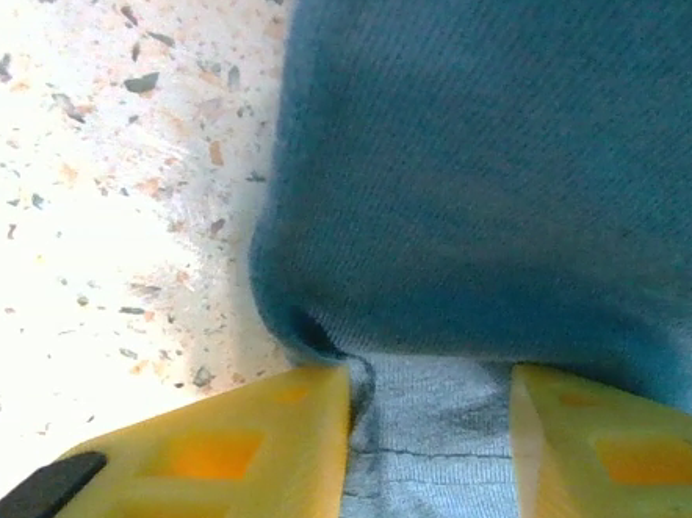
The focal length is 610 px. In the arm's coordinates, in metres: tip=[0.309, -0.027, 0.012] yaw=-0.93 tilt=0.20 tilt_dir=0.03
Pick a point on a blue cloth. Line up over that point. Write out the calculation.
Blue cloth: at (600, 124)
Where the gripper would land: (429, 395)
Gap right in the image: about 0.021 m
Gap up in the image: about 0.043 m
Image right, in the arm's axes = (cos(yaw), sin(yaw)) = (cos(-0.93), sin(-0.93)) = (0.598, -0.802)
Image up, in the arm's axes = (-sin(yaw), cos(yaw)) = (0.802, 0.598)
Move = gap right * image right + gap up * image up = 0.021 * (0.598, -0.802) + 0.043 * (0.802, 0.598) = (0.047, 0.009) m
Goal = tip + move = (0.309, -0.027) + (0.047, 0.009) = (0.356, -0.018) m
Length of the move = sqrt(0.047^2 + 0.009^2) = 0.048 m
Lined up already (within 0.02 m)? 0.048 >= 0.02, so no
